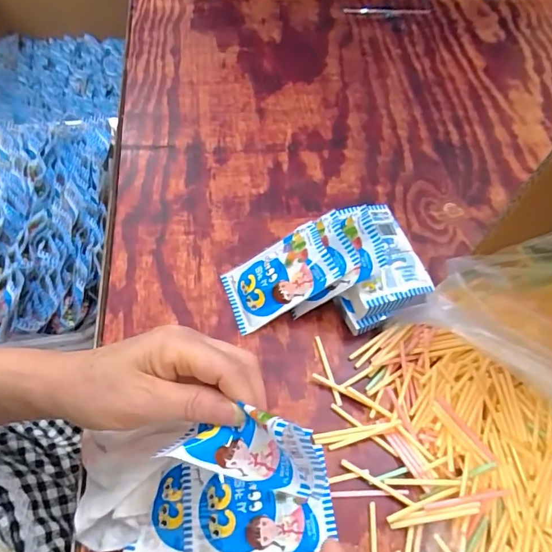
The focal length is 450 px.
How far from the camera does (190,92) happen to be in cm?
56.8

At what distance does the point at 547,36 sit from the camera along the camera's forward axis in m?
0.711

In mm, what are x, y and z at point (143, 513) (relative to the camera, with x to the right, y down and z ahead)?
(-90, 162, 305)

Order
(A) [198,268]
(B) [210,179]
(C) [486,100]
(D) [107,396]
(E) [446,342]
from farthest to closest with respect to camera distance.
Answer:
1. (C) [486,100]
2. (B) [210,179]
3. (A) [198,268]
4. (E) [446,342]
5. (D) [107,396]

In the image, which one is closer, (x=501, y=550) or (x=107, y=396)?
(x=107, y=396)

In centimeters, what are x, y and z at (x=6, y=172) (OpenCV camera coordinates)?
(-33.3, -12.8, 55.8)

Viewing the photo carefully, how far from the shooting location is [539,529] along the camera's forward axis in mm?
308

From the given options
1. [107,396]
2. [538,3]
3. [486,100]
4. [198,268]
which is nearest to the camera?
[107,396]

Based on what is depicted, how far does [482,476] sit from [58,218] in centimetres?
49.6

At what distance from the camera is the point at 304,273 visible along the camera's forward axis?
391 millimetres

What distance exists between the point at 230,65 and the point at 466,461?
21.62 inches

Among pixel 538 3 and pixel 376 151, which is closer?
pixel 376 151

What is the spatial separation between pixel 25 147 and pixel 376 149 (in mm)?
441

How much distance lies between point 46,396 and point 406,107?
531 millimetres

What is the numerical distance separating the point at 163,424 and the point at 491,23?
77.5 centimetres

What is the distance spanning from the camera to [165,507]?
318mm

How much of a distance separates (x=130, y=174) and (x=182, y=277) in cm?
15.4

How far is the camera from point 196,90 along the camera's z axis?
568 millimetres

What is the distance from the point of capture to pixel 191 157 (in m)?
0.518

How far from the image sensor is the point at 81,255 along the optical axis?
0.504 m

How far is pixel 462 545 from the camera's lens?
0.306m

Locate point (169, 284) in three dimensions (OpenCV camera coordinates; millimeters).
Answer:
(-101, 8, 427)

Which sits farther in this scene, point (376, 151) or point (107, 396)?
point (376, 151)
